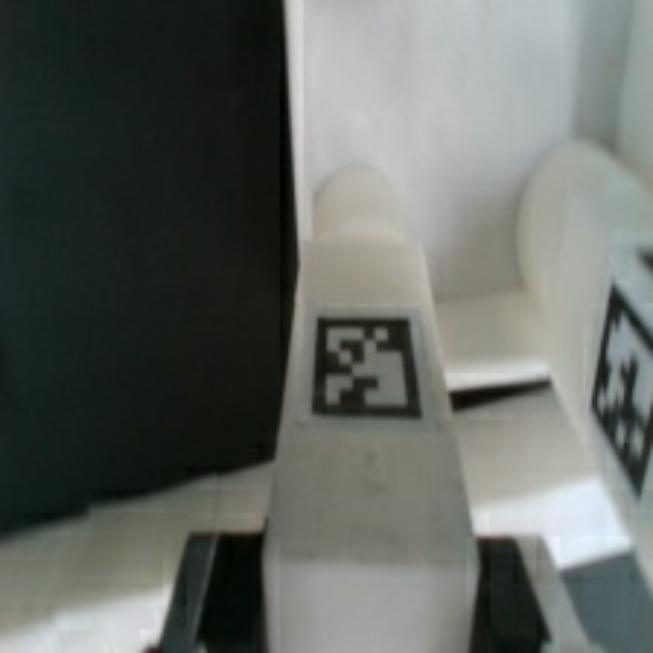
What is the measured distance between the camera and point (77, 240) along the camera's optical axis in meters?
0.154

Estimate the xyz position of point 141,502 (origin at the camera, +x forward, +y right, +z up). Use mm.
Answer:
(180, -74, -40)

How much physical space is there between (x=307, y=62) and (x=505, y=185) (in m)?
0.069

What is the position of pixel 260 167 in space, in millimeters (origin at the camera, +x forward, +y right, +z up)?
(150, -23, 28)

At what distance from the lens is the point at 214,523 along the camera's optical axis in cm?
16.9

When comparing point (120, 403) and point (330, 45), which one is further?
point (120, 403)

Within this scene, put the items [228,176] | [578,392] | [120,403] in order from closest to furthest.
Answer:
[578,392], [228,176], [120,403]

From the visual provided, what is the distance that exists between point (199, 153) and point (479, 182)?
0.300 feet

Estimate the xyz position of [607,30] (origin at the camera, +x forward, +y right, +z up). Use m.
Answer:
(0.141, 0.085, 0.050)

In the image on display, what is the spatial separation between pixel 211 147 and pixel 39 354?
77 mm

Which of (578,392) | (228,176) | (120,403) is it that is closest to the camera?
(578,392)

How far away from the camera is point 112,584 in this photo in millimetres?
161

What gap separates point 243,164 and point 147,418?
0.222 feet

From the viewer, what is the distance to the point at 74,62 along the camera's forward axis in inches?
5.48

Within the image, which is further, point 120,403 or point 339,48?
point 120,403

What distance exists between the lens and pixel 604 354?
115mm

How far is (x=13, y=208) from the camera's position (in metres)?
0.150

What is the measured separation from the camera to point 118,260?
15.6 centimetres

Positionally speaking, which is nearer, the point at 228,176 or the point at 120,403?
the point at 228,176

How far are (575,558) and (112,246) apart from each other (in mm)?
168

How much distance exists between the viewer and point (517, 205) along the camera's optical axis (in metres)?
0.156

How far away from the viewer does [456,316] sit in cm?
16.2

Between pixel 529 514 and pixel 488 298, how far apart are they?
0.141ft
